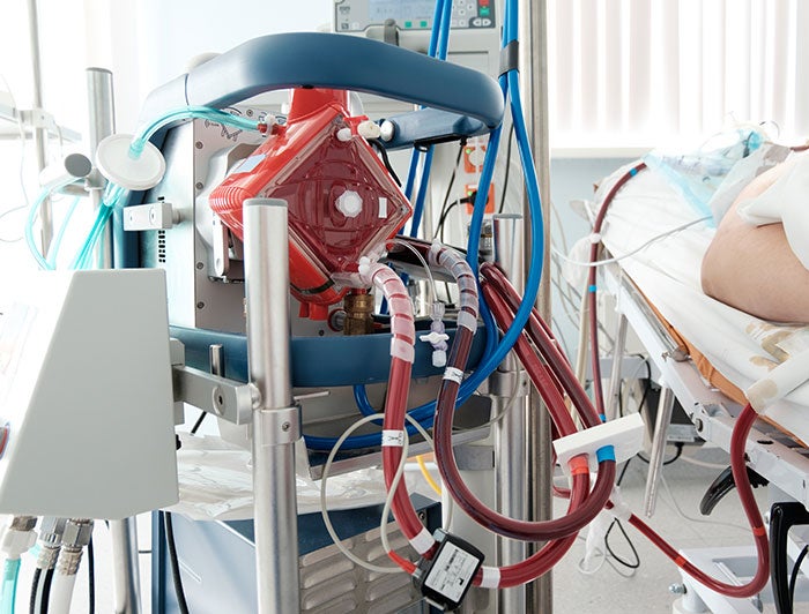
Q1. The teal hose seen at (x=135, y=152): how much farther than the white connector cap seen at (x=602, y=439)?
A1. 155mm more distance.

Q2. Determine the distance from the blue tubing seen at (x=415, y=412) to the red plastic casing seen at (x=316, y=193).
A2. Looks like 289mm.

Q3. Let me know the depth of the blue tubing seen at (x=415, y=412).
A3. Roughly 1159mm.

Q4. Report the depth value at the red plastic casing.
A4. 1081mm, roughly.

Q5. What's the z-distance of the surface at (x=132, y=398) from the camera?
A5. The depth is 1029mm.

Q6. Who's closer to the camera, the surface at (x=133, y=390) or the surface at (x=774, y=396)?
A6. The surface at (x=133, y=390) is in front.

